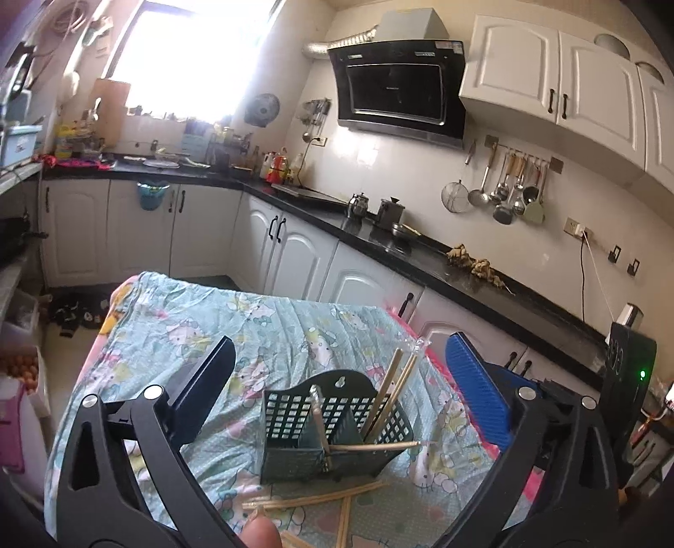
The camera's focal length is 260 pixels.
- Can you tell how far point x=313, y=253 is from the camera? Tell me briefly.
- It's roughly 112.1 centimeters from the lens.
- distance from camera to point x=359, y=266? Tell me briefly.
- I'd say 96.1 centimeters.
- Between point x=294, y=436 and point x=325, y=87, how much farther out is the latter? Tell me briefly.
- By about 145.5 centimeters.
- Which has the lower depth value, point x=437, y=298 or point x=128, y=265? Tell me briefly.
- It looks like point x=437, y=298 is nearer.
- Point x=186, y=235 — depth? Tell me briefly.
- About 132.7 centimeters from the camera.
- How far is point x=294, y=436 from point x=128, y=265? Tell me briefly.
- Looks like 138.7 centimeters.
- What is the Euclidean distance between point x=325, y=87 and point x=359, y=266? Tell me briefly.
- About 169.1 centimeters, straight-line.
